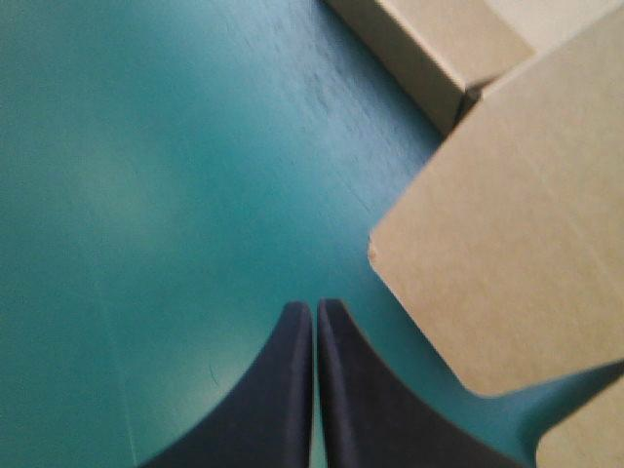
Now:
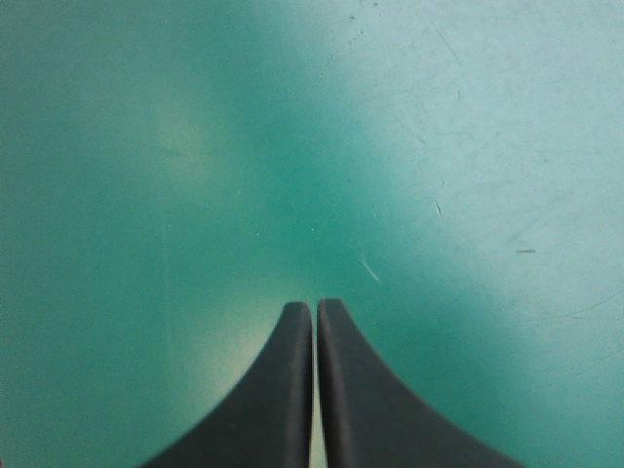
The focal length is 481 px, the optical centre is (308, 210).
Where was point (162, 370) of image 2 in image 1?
out of view
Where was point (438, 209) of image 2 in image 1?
hidden
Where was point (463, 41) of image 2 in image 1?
[362, 196]
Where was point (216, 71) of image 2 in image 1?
[156, 233]
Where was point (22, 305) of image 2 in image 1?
out of view
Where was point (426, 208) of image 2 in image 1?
hidden
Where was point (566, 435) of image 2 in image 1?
out of view
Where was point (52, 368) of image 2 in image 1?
out of view
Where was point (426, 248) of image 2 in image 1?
hidden
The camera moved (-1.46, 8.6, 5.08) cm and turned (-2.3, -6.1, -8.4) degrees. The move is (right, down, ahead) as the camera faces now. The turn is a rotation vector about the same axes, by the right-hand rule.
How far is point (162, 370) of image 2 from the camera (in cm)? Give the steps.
Match in image 1: out of view, so can't triangulate
Depth ≈ 31.8 cm
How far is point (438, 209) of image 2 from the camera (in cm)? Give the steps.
Match in image 1: hidden, so can't triangulate
Depth ≈ 28.0 cm
